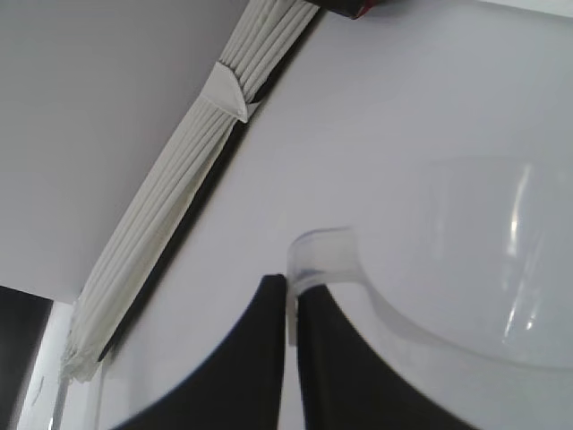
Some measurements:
The point at <342, 408> and the point at <83, 196>: which of them is farther from the lens? The point at <83, 196>.
The point at <337, 384> and the point at <267, 307>: which of them is farther from the lens? The point at <267, 307>.
The point at <61, 142> and the point at <269, 354>: which of them is farther from the lens? The point at <61, 142>.
Give me the direct distance from the point at <61, 142> to the point at <269, 354>. 121.3 cm.
Along the viewing direction, how far away is the point at <338, 338>? 8.8 cm.
